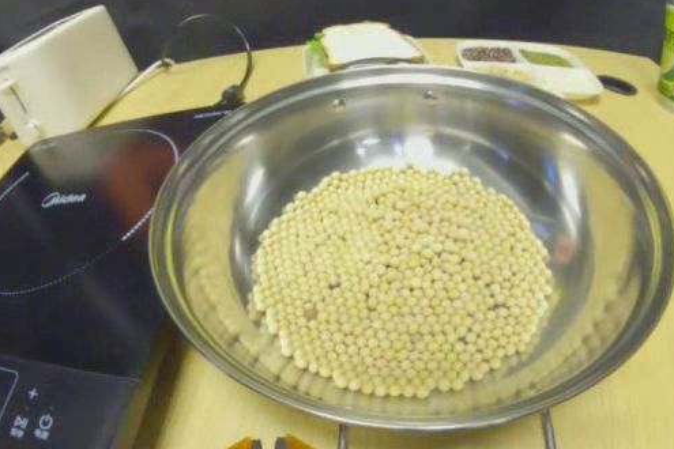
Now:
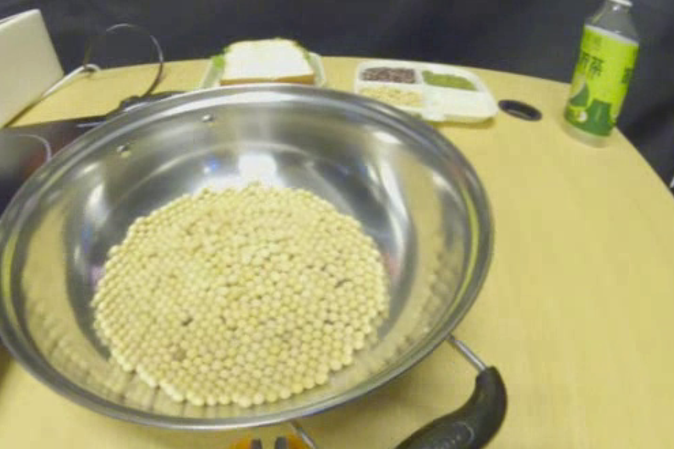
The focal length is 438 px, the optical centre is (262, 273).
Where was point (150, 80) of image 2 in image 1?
[241, 71]
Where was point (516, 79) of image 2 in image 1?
[602, 55]
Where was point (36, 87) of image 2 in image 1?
[113, 85]
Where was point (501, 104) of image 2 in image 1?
[600, 79]
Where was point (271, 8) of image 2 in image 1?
out of view
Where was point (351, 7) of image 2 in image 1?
out of view
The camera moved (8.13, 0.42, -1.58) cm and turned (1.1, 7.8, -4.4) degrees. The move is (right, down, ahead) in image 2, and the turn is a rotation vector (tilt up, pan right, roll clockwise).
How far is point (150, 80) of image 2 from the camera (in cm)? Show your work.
In image 1: (241, 71)
Lens distortion: too large to triangulate
Depth ≈ 57.7 cm
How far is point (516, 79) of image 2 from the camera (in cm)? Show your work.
In image 1: (602, 55)
Lens distortion: too large to triangulate
Depth ≈ 49.9 cm
